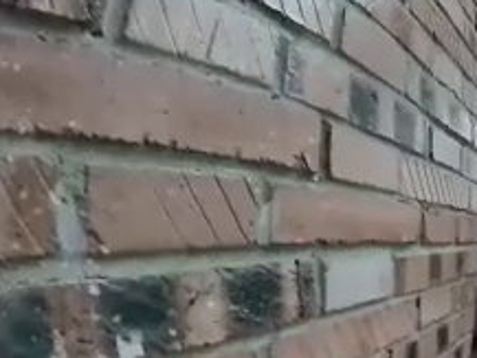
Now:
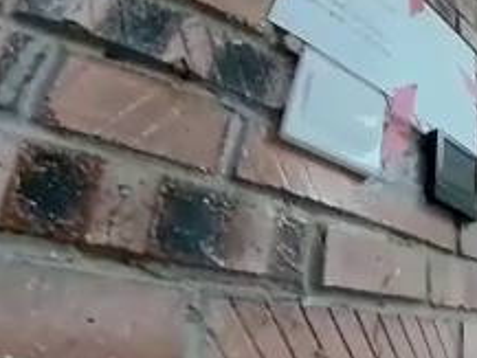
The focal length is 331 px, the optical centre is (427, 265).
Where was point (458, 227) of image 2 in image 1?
out of view
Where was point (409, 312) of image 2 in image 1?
out of view
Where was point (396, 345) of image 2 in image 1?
out of view
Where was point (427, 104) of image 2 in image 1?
out of view
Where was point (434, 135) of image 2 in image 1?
out of view
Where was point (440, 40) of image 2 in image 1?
out of view
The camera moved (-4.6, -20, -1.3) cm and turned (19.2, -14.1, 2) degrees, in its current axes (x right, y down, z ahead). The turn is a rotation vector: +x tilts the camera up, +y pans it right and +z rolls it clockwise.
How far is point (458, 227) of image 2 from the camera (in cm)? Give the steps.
Same point in image 1: out of view, so can't triangulate
Estimated depth ≈ 37.2 cm
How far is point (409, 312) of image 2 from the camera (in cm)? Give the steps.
Same point in image 1: out of view, so can't triangulate
Estimated depth ≈ 29.6 cm
